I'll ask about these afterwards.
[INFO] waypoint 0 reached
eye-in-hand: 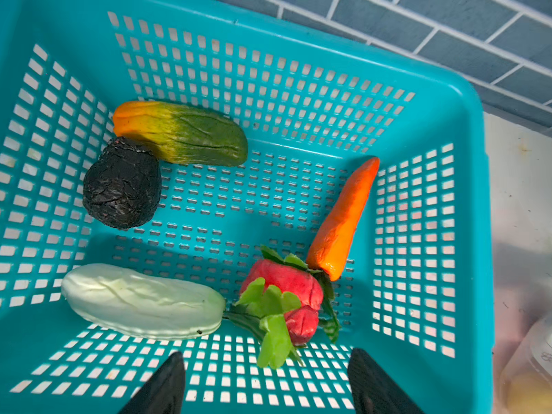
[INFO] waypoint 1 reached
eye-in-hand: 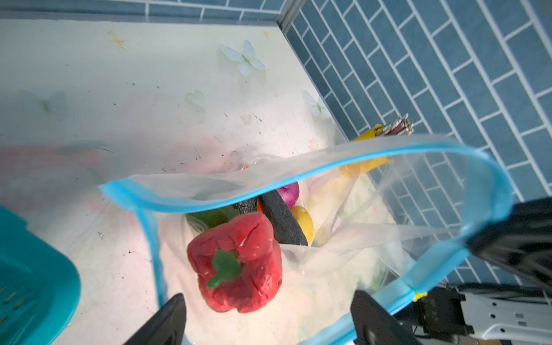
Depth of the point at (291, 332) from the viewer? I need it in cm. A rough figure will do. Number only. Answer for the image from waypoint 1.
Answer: 32
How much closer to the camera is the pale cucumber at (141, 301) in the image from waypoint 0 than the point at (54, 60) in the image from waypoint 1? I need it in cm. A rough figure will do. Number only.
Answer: 9
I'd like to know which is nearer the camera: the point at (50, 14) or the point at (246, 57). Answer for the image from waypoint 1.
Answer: point at (50, 14)
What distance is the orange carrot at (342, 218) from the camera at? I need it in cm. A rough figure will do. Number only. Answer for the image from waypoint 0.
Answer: 24
